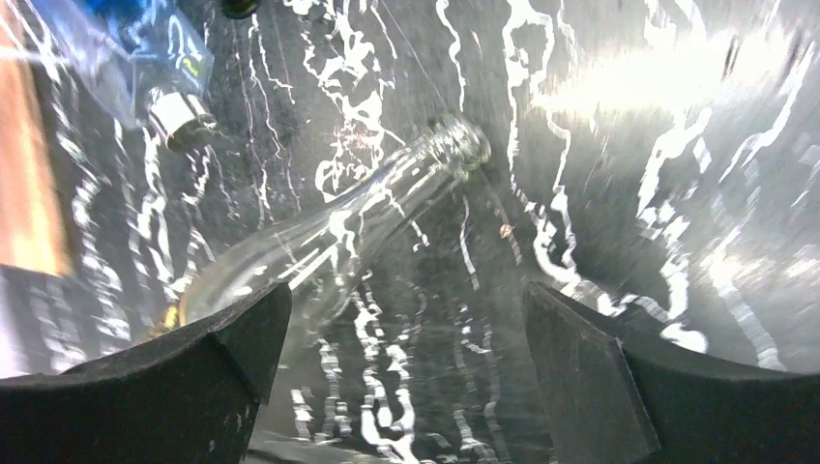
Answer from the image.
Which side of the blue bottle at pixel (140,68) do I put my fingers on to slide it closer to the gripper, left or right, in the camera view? left
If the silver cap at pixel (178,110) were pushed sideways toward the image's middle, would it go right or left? right
